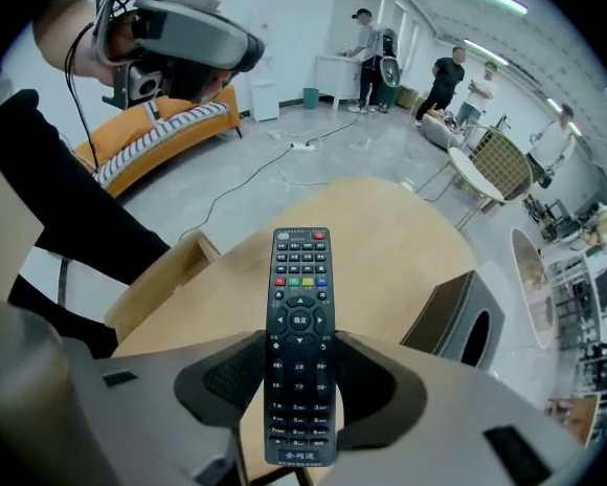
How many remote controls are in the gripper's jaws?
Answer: Just one.
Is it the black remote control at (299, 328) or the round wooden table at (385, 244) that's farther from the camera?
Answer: The round wooden table, I'd say.
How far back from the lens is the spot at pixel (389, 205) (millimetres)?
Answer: About 355 mm from the camera.
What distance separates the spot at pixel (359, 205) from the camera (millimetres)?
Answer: Estimated at 347 mm.
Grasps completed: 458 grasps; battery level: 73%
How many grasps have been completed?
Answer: 458 grasps have been completed.
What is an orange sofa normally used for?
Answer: It is normally used for sitting or lounging on.
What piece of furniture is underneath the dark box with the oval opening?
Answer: The dark box is on a wooden table.
